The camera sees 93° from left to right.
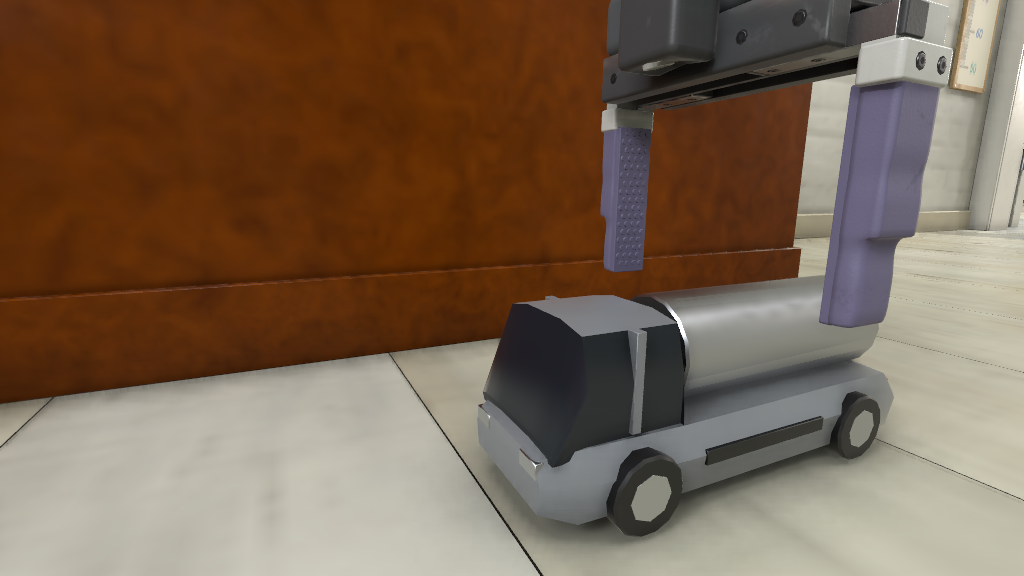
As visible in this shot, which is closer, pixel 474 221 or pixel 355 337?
pixel 355 337

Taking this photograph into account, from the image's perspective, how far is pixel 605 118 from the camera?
10.03 inches

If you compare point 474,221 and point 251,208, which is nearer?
point 251,208

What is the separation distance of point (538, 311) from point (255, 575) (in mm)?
128

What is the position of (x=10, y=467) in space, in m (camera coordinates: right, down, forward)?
(-0.221, 0.079, 0.215)

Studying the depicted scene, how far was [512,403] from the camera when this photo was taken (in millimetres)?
192

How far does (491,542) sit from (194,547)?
102 millimetres

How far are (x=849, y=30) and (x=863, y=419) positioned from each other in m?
0.167

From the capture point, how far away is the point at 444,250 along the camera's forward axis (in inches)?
14.91

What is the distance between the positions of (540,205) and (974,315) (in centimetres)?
46.4

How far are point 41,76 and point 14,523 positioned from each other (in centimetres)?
23.0

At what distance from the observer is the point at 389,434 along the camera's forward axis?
24.6 cm

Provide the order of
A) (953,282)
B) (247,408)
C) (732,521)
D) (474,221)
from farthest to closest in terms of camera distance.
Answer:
(953,282)
(474,221)
(247,408)
(732,521)

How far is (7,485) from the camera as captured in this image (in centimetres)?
20.2

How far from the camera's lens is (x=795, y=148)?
0.528 m

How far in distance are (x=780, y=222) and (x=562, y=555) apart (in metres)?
0.494

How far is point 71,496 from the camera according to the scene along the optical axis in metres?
0.195

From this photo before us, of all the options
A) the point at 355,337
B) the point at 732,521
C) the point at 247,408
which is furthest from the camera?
the point at 355,337

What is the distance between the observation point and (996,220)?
5.385 feet

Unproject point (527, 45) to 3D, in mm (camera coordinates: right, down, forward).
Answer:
(12, -188, 378)

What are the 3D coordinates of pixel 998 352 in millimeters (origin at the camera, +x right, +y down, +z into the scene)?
(378, 50, 380)

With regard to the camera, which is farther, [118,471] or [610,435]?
[118,471]

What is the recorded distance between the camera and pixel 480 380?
31.7 centimetres
